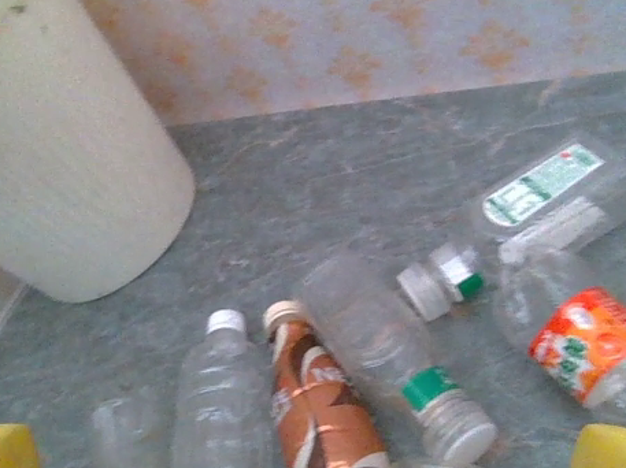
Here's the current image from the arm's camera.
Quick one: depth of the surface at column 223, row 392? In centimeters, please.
The z-distance from the camera to the surface at column 223, row 392 is 35.3 cm.
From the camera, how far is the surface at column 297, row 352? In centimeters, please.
The camera sees the surface at column 297, row 352 at a depth of 36.4 cm.
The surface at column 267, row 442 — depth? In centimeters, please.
The distance between the lens and the surface at column 267, row 442 is 34.6 cm.
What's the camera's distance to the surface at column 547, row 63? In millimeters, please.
Measured from the camera, the surface at column 547, row 63 is 494 mm away.
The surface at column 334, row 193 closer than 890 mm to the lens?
yes
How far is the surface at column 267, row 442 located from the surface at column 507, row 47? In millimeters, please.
The distance of the surface at column 267, row 442 from the surface at column 507, row 47 is about 400 mm.
